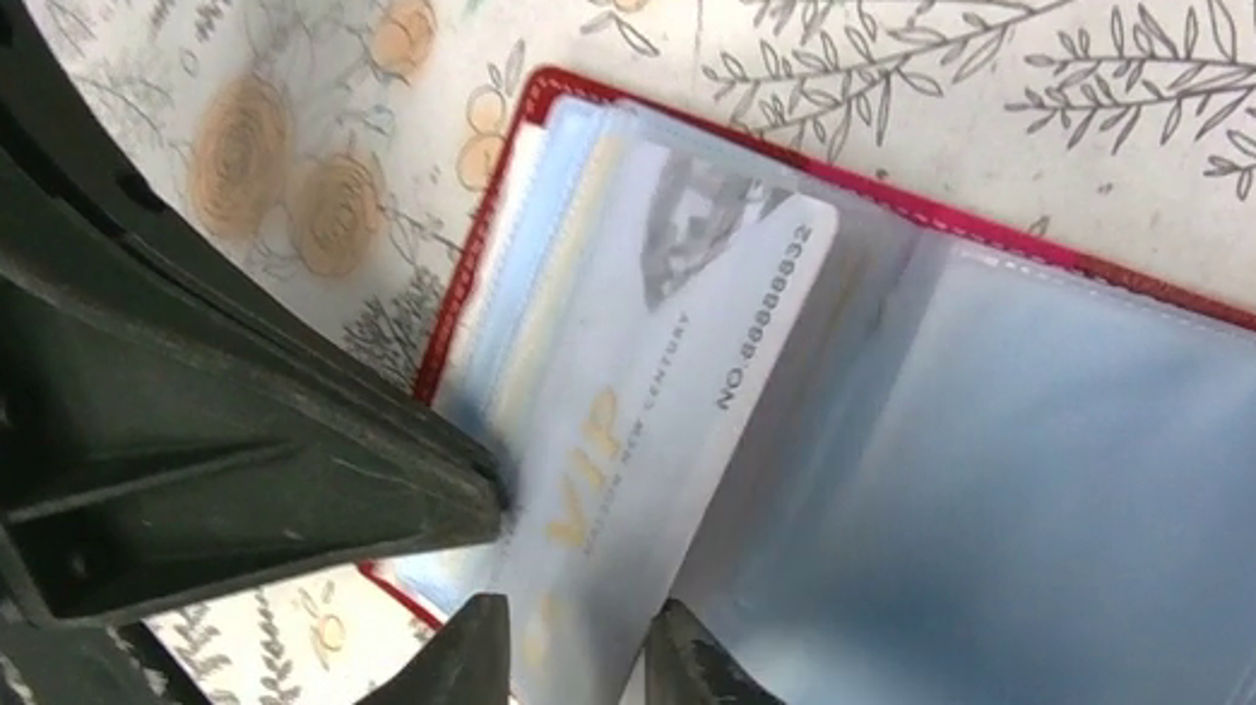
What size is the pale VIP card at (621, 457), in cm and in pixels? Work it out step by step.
Actual size ~ 9.1 cm
Edge pixels: (522, 698), (737, 175)
Size in the image = sqrt((737 - 522)**2 + (698 - 175)**2) = 565 px
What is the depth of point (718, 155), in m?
0.168
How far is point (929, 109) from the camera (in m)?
0.152
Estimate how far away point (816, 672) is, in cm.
15.2
